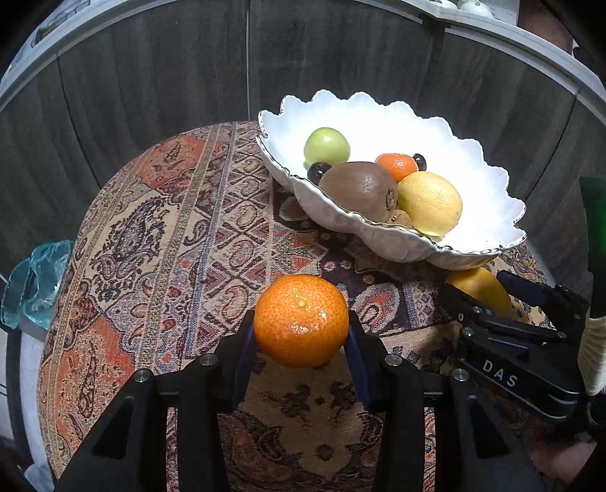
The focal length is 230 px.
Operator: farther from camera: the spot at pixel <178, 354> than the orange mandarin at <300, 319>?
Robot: Yes
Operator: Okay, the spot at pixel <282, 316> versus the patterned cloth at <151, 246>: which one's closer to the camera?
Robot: The spot at pixel <282, 316> is closer.
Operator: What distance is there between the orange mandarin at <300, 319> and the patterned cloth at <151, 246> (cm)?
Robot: ~15.4 cm
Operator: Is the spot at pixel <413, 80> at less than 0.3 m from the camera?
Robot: No
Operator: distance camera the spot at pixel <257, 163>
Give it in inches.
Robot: Its depth is about 9.8 in.
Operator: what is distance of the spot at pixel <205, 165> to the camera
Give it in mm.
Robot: Approximately 245 mm.
